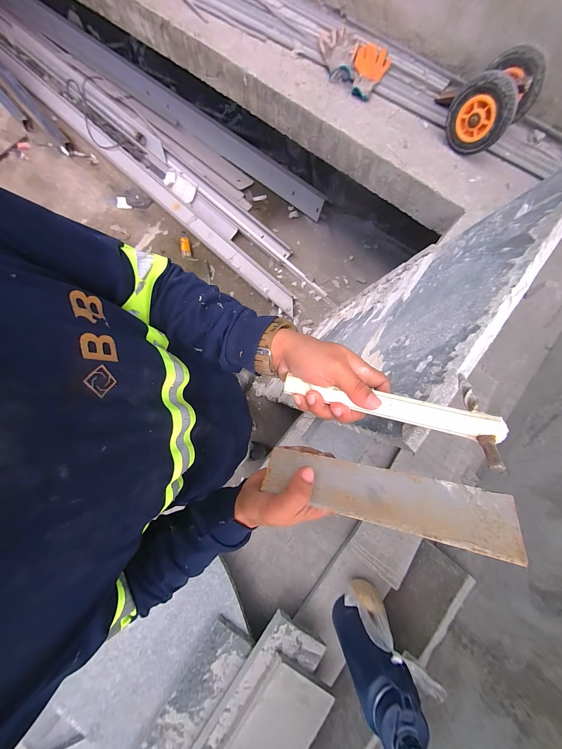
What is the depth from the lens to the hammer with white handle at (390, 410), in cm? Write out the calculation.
Edge pixels: (283, 384), (505, 466)
Real size across the line of sight ≈ 24.9 cm
Size in the image = √((505 − 283)² + (466 − 384)²) = 237 px
Focal length ≈ 250 px
Distance = focal length × real size ÷ size in the image = 250 × 24.9 ÷ 237 = 26.3 cm
